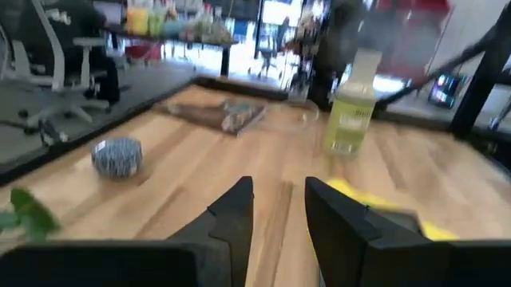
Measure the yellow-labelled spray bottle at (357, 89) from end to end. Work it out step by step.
Physical span ≈ 19.0 cm
Edges: (339, 154), (369, 50)
Apparent span = √((369 − 339)² + (154 − 50)²) = 108 px
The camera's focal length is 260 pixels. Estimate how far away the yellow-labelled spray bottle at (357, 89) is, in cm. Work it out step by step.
Distance = focal length × physical span / apparent span = 260 × 19.0 / 108 = 45.7 cm
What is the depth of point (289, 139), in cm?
54.2
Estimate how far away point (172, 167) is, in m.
0.398
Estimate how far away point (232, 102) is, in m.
0.681
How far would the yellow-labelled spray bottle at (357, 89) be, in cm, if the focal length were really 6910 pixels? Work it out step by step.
Distance = focal length × physical span / apparent span = 6910 × 19.0 / 108 = 1215.6 cm
